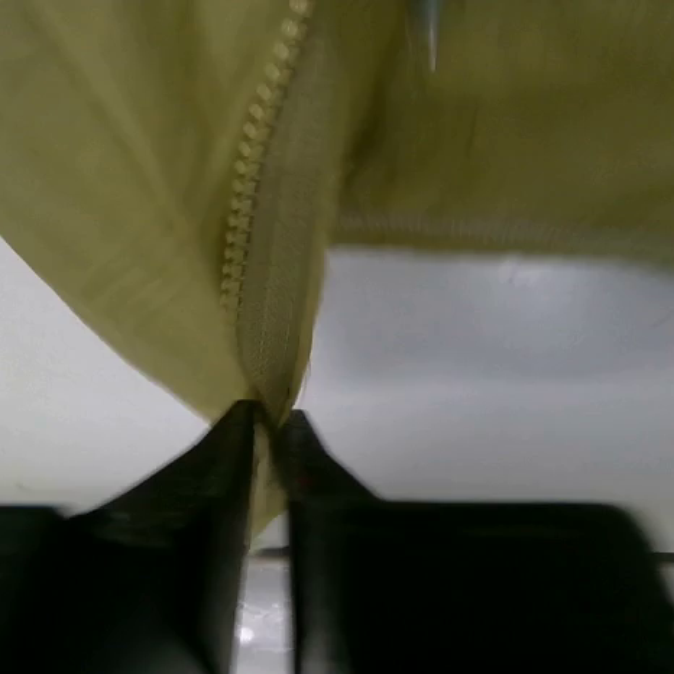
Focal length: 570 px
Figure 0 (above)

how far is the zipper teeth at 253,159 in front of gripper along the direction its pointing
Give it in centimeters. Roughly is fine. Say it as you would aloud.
Seven centimetres.
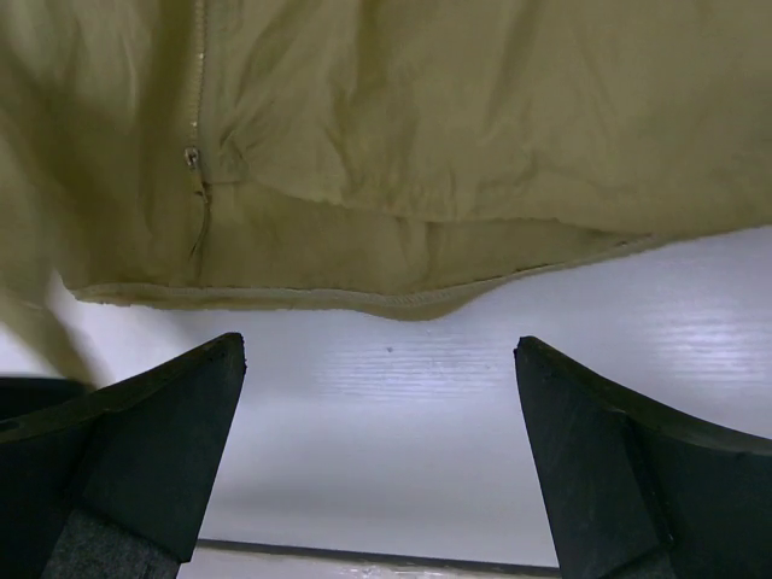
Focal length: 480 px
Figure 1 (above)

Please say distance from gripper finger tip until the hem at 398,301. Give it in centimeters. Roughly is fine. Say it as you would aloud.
Ten centimetres.
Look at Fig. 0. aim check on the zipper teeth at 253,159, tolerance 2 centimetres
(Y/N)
N.
